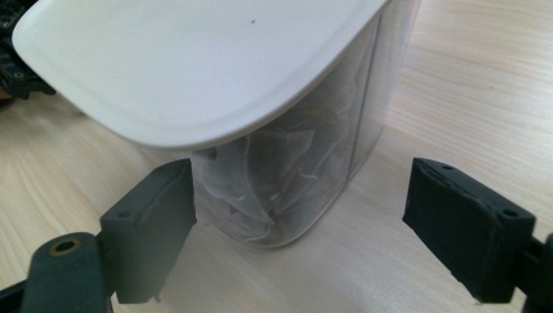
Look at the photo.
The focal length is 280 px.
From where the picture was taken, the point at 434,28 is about 295 millimeters away.
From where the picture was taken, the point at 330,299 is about 147 millimeters away.
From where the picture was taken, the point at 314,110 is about 104 millimeters away.
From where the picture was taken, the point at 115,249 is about 61 millimeters away.
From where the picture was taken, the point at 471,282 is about 72 millimeters away.
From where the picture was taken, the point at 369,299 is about 145 millimeters away.
